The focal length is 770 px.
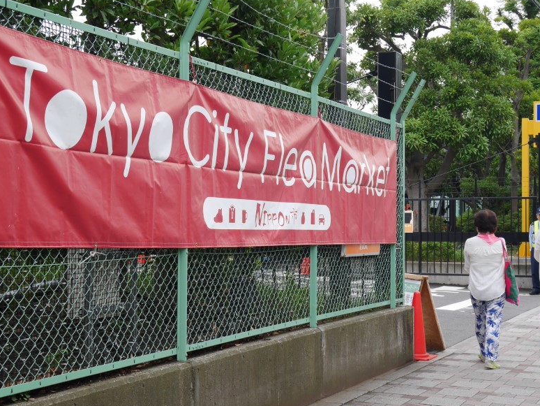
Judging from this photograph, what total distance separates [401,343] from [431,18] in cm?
2390

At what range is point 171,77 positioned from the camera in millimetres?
5037

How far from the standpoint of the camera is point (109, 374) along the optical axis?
467cm

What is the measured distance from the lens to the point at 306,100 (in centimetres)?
695

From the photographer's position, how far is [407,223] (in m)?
14.5

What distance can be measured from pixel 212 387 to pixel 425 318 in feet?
16.3

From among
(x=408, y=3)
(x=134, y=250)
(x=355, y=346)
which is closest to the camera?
(x=134, y=250)

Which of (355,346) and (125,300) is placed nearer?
(125,300)

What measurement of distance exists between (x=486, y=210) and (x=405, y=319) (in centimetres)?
155

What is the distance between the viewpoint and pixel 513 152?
100 feet

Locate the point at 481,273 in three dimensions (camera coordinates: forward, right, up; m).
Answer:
(8.71, 2.39, -0.80)

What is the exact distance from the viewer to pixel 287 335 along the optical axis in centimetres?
645

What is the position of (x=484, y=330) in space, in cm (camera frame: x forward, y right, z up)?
(884, 246, -146)

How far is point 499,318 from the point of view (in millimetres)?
8732

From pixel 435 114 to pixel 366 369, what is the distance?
858 inches

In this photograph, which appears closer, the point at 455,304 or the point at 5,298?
the point at 5,298

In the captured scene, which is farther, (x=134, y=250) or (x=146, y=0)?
(x=146, y=0)

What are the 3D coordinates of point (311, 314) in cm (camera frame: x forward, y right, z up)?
(687, 37, -99)

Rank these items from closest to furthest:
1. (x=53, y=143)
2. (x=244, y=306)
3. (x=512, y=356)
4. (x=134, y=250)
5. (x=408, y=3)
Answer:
1. (x=53, y=143)
2. (x=134, y=250)
3. (x=244, y=306)
4. (x=512, y=356)
5. (x=408, y=3)

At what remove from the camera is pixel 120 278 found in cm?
480

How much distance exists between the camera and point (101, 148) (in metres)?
4.33

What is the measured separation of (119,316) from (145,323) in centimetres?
22

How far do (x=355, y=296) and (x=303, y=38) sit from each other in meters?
2.70
